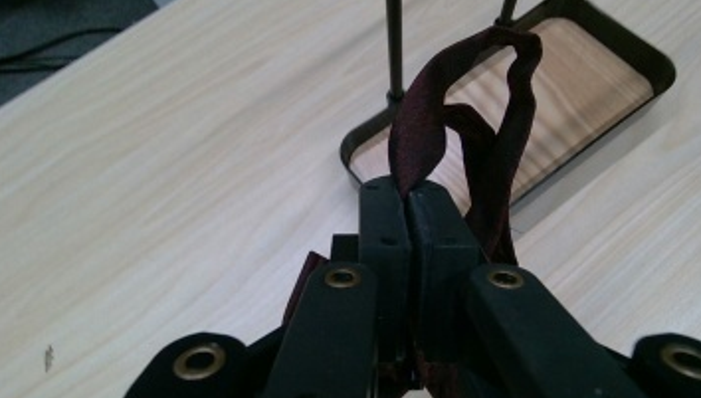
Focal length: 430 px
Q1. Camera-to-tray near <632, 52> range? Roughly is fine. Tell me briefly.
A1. Roughly 28 centimeters from the viewpoint.

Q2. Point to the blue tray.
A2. I don't see any blue tray in this image.

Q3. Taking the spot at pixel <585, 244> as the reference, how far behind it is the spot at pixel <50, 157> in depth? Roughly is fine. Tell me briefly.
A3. Something like 9 centimeters.

